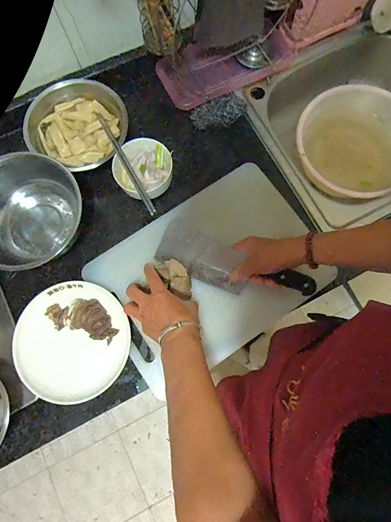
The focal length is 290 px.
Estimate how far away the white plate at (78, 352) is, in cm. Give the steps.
Edges: (72, 280), (72, 404)
Real size ≈ 21.5 cm
Size in pixels = 404 - 280 = 124 px
Distance = focal length · real size / size in pixels = 290 · 21.5 / 124 = 50.3 cm
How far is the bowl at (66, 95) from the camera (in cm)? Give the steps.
Edges: (22, 125), (128, 125)
Real size ≈ 20.3 cm
Size in pixels = 128 - 22 = 106 px
Distance = focal length · real size / size in pixels = 290 · 20.3 / 106 = 55.5 cm
